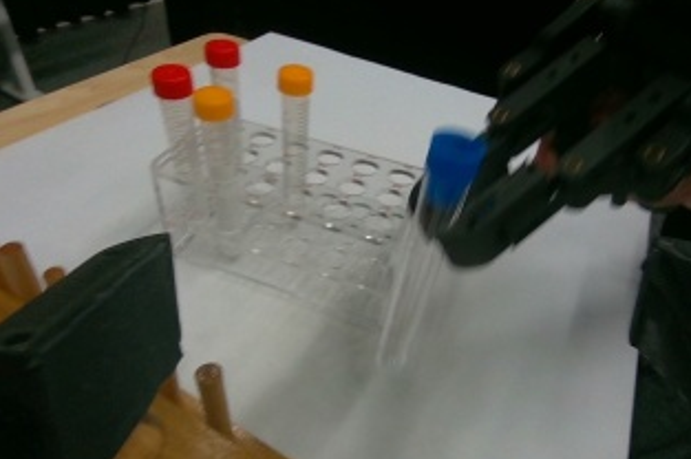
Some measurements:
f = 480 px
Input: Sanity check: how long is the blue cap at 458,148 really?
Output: 0.9 inches
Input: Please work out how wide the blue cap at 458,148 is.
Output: 0.6 inches
